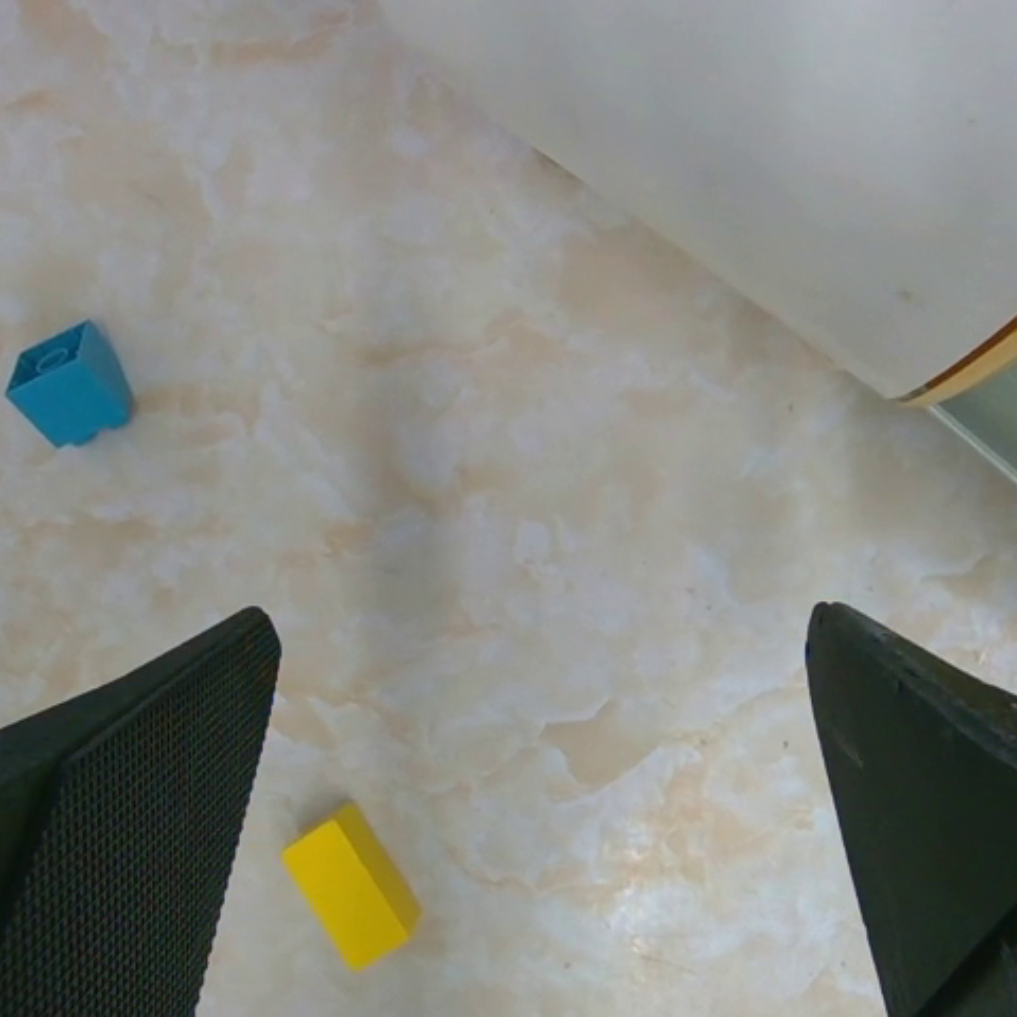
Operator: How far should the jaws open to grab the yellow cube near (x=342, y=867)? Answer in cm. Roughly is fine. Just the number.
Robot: 3
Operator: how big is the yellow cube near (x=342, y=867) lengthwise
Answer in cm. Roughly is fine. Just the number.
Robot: 5
